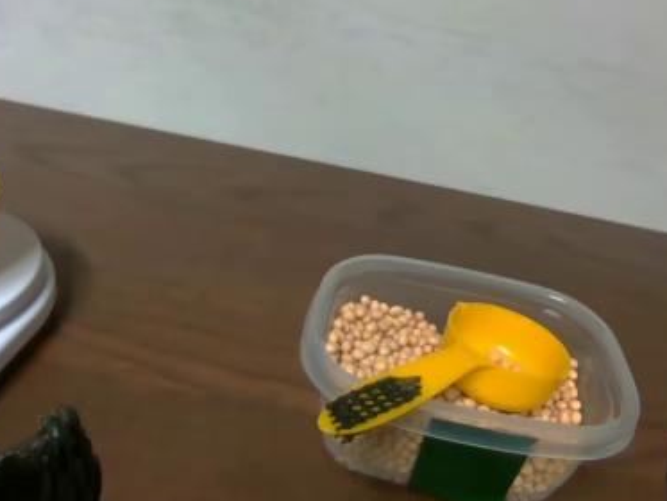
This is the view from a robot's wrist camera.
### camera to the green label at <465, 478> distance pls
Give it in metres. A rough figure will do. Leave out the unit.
0.26

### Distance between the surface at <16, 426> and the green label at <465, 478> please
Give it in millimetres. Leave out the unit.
216

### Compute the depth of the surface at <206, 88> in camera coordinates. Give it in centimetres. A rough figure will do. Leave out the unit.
60

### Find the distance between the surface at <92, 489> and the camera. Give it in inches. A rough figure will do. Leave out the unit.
4

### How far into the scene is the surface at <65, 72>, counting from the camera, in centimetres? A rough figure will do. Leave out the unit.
60

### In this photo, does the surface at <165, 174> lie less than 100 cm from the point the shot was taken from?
yes

